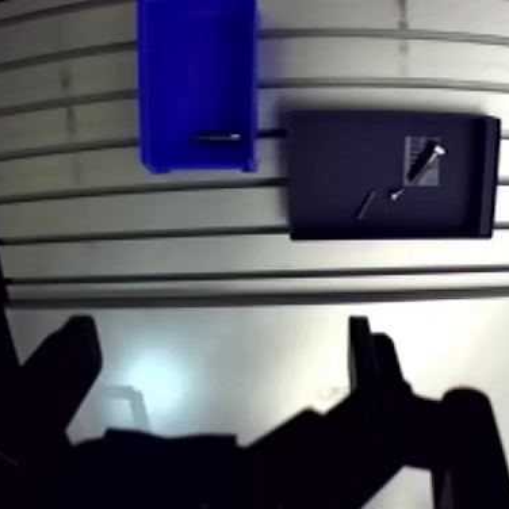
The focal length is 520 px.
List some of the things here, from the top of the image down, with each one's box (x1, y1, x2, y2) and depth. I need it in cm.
1. blue plastic bin: [137, 0, 257, 173], 47.0 cm
2. black tray: [284, 111, 501, 240], 51.1 cm

